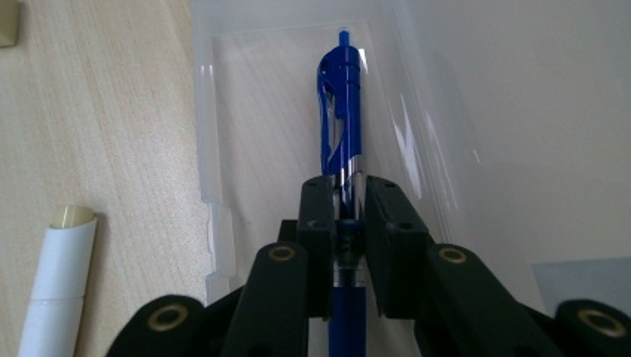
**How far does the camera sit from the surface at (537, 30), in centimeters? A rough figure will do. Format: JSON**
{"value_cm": 14}

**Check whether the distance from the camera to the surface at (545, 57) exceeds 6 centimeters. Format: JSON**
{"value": true}

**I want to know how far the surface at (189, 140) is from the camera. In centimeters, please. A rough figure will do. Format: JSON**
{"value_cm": 12}

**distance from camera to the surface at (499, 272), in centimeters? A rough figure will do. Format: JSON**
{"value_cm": 11}

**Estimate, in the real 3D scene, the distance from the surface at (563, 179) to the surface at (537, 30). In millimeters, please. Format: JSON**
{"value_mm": 68}

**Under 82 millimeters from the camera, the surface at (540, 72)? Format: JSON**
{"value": false}

